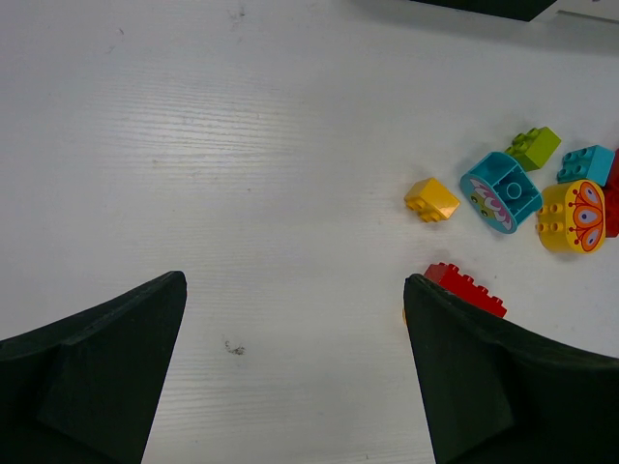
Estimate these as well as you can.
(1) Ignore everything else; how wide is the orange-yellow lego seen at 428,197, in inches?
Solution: About 1.5 inches.
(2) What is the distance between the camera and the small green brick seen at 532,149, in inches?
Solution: Looks like 12.2 inches.
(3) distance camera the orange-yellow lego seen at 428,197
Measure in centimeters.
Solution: 29.5 centimeters or so.
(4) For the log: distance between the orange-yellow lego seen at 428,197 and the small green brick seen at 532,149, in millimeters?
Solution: About 101 millimeters, straight-line.
